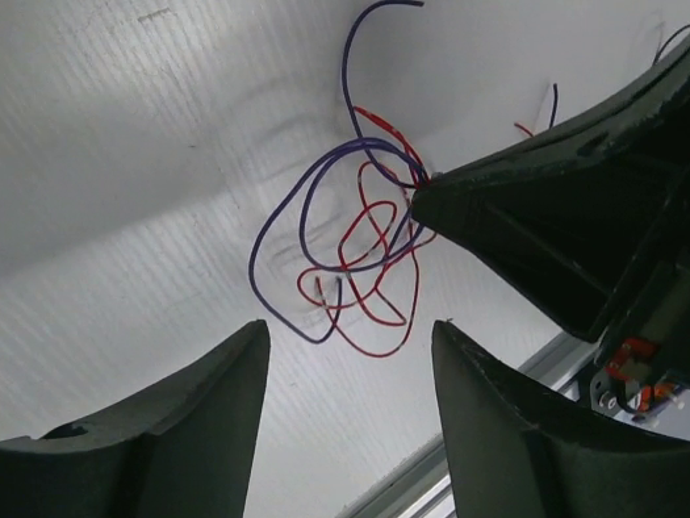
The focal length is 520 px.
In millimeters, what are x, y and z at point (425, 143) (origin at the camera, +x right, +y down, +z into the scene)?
(36, -52, 234)

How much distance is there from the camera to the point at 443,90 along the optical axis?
0.751 ft

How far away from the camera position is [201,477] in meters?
0.084

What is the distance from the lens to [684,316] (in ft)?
0.411

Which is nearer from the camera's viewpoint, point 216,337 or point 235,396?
point 235,396

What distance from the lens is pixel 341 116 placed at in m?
0.208

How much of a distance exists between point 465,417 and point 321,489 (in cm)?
20.6

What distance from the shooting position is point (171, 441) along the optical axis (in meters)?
0.071

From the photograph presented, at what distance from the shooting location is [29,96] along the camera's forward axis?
0.505 ft

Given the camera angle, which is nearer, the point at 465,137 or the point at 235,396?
the point at 235,396

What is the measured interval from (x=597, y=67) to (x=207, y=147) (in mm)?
215

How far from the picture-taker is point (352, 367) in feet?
0.851

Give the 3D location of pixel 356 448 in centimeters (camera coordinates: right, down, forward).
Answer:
(0.7, 10.5, 28.2)

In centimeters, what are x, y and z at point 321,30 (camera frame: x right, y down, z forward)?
(-0.9, -8.4, 19.2)

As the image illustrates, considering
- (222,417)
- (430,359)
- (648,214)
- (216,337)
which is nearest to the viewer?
(222,417)

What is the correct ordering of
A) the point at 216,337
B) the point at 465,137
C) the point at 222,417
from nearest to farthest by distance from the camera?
the point at 222,417 → the point at 216,337 → the point at 465,137

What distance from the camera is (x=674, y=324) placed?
128 millimetres

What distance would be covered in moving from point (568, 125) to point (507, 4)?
0.105 meters

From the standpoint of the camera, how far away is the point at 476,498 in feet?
0.303

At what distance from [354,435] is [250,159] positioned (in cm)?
16.1

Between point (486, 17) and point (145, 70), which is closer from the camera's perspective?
point (145, 70)

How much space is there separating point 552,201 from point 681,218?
1.42 inches

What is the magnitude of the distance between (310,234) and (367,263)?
3.5 cm
